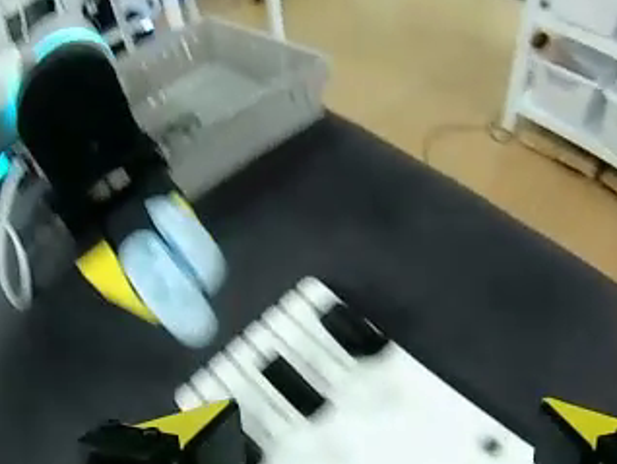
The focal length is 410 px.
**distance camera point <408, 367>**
Approximately 28.7 centimetres

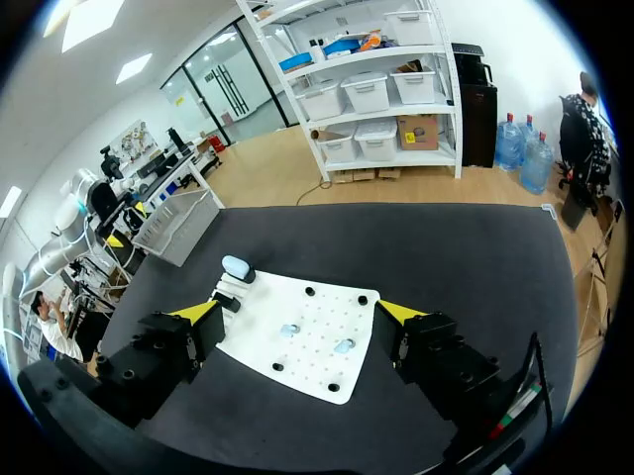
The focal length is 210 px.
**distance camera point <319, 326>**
Approximately 26.2 centimetres

